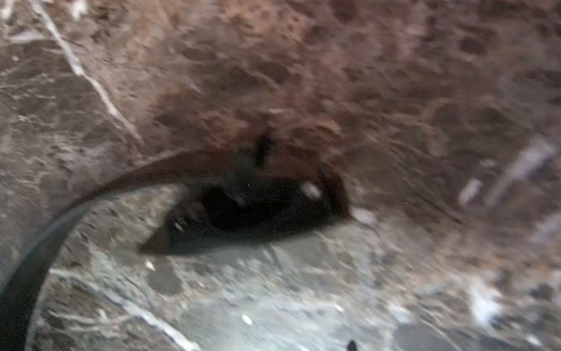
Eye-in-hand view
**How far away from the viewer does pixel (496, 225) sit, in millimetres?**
143 mm

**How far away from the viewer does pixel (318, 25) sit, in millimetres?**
139 mm

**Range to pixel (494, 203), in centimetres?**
14 cm

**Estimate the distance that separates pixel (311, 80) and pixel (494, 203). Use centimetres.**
7 cm

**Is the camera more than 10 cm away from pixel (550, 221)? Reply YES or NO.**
YES

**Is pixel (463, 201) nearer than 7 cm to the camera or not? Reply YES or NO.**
NO

